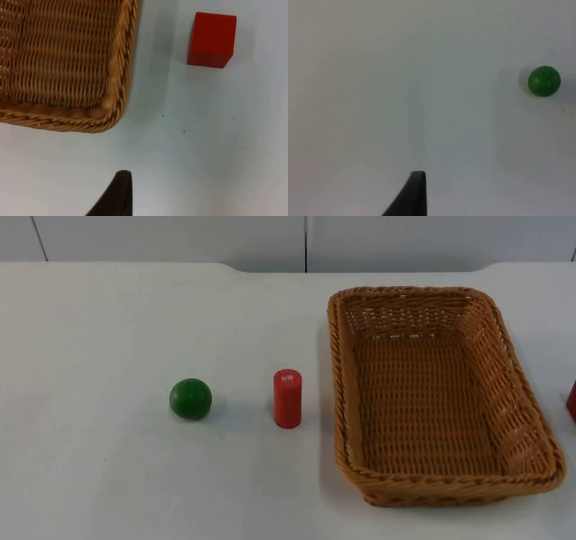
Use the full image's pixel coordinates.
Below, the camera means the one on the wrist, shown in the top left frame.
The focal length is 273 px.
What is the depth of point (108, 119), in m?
0.303
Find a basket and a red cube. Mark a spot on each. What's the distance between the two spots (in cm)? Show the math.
Basket: pixel (117, 81), depth ≈ 31.3 cm
Red cube: pixel (211, 40), depth ≈ 32.8 cm
Gap in the image plane ≈ 12.1 cm
Depth gap = 32.8 - 31.3 = 1.5 cm
Total distance = sqrt(gap in the image plane^2 + depth gap^2) = sqrt(12.1^2 + 1.5^2) = 12.2 cm
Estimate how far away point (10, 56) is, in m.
0.372
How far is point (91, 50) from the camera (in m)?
0.379
